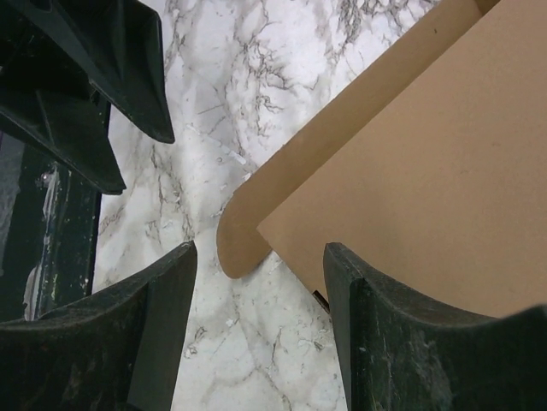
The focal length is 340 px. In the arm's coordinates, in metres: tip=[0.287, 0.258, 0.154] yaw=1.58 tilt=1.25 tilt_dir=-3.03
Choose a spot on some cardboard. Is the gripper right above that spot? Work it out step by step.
Cardboard: at (436, 193)
Where the gripper would land: (296, 274)
Gap right in the picture ≈ 0.090 m
Gap up in the picture ≈ 0.044 m
Picture right, in the arm's axes = (cos(yaw), sin(yaw)) = (cos(1.58), sin(1.58)) = (-0.009, 1.000)
Picture up, in the arm's axes = (-sin(yaw), cos(yaw)) = (-1.000, -0.009)
Move = gap right × picture right + gap up × picture up = 0.090 × (-0.009, 1.000) + 0.044 × (-1.000, -0.009) = (-0.045, 0.090) m
Target = tip + move = (0.287, 0.258) + (-0.045, 0.090) = (0.242, 0.348) m
Length of the move = √((-0.045)² + 0.090²) = 0.101 m
Lined up (within 0.02 m)? 0.101 ≥ 0.02, so no
